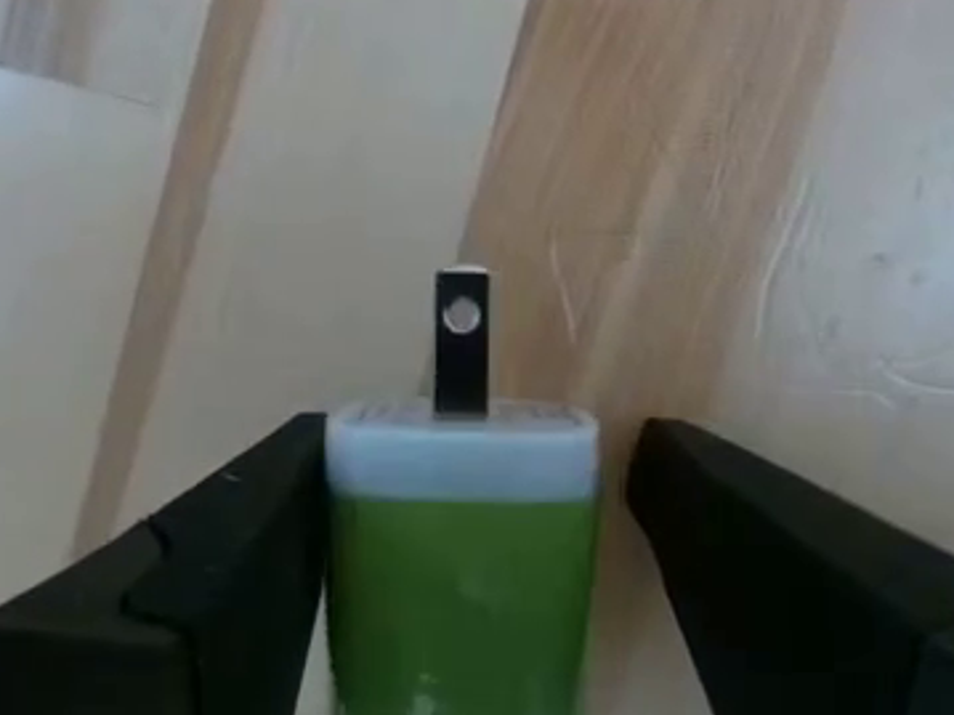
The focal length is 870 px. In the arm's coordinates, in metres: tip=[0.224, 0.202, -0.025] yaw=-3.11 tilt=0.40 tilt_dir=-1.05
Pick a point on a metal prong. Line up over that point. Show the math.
Metal prong: at (463, 368)
Spot straight below the gripper: (490, 450)
Error right in the picture ≈ 0.000 m
Error up in the picture ≈ 0.012 m
Picture right, in the arm's axes = (cos(yaw), sin(yaw)) = (cos(-3.11), sin(-3.11)) = (-1.000, -0.032)
Picture up, in the arm's axes = (-sin(yaw), cos(yaw)) = (0.032, -1.000)
Move = error right * picture right + error up * picture up = 0.000 * (-1.000, -0.032) + 0.012 * (0.032, -1.000) = (0.000, -0.012) m
Goal = tip + move = (0.224, 0.202) + (0.000, -0.012) = (0.224, 0.190) m
Distance to move = sqrt(0.000^2 + (-0.012)^2) = 0.012 m
Lined up before moving (within 0.02 m)? 0.012 < 0.02, so yes
